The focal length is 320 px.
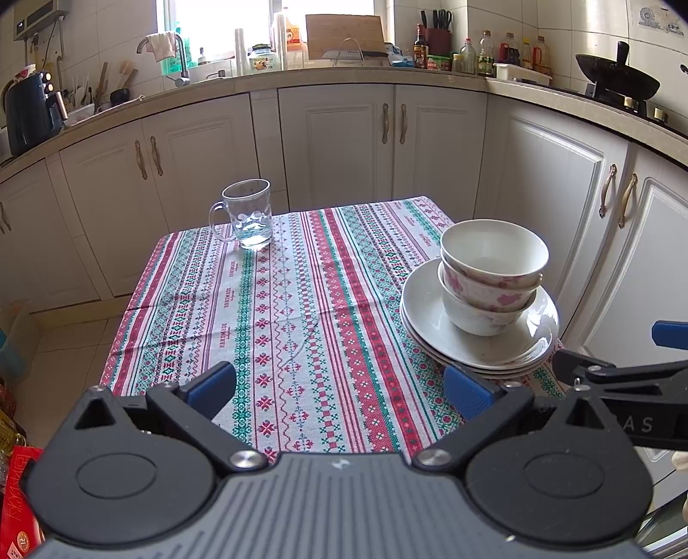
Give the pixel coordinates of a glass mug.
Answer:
[247,215]

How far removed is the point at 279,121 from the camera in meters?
0.91

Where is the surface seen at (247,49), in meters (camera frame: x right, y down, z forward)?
(-0.397, -1.028, 1.048)

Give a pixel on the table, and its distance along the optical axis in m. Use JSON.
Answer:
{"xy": [301, 301], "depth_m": 0.409}

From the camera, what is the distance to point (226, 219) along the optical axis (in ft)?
3.51

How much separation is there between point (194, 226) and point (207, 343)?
845mm

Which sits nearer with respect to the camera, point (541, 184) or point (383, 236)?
point (383, 236)

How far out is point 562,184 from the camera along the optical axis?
719 mm

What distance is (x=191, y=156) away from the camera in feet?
2.97

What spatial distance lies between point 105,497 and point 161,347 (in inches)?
14.42

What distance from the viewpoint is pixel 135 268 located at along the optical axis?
1094 millimetres

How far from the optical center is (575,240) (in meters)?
0.71

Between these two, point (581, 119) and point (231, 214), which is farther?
point (581, 119)

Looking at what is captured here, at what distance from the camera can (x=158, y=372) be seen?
32.2cm

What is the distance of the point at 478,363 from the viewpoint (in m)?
0.28

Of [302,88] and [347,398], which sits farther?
[302,88]

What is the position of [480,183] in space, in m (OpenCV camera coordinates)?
(0.567, -0.427, 1.160)

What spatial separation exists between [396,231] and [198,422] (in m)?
0.50

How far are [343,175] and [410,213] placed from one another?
55.6 cm
